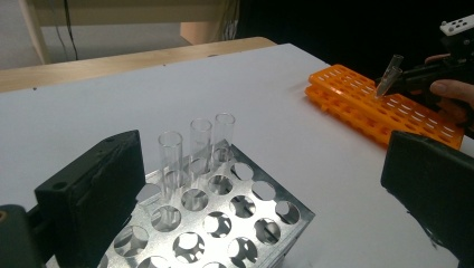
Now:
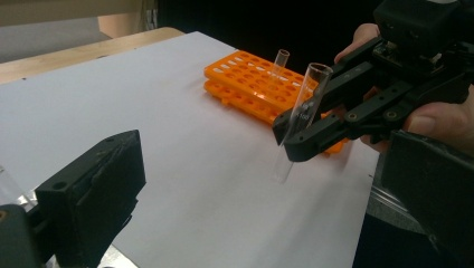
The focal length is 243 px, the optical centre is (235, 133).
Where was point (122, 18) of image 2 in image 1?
[202, 26]
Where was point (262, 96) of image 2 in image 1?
[364, 106]
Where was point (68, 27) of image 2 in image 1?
[155, 30]
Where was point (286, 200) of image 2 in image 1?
[386, 200]
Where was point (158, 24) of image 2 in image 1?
[236, 34]
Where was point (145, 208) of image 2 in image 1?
hidden
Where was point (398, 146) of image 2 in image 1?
on the gripper
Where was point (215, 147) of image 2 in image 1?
[317, 144]
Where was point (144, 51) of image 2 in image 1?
[248, 56]
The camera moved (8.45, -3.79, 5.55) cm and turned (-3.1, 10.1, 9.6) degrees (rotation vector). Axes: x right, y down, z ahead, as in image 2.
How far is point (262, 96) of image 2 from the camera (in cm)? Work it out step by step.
Same point in image 1: (364, 106)
Lens distortion: small
Corrected for the turn = (364, 106) rotated by (3.1, -10.1, -9.6) degrees = (308, 79)
Shift in x = 308 - 262 = 46 px
Pixels from centre = 308 - 235 = 73 px
Depth = (focal length * move right - pixels from centre * move ahead) / shift = (243 * 8.45 - 73 * 5.55) / 46 = (2053.35 - 405.15) / 46 = 1648.2 / 46 = 35.8 cm
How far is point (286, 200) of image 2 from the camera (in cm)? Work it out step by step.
Same point in image 1: (386, 200)
Lens distortion: small
Corrected for the turn = (386, 200) rotated by (3.1, -10.1, -9.6) degrees = (338, 161)
Shift in x = 338 - 286 = 52 px
Pixels from centre = 338 - 235 = 103 px
Depth = (focal length * move right - pixels from centre * move ahead) / shift = (243 * 8.45 - 103 * 5.55) / 52 = (2053.35 - 571.65) / 52 = 1481.7 / 52 = 28.5 cm
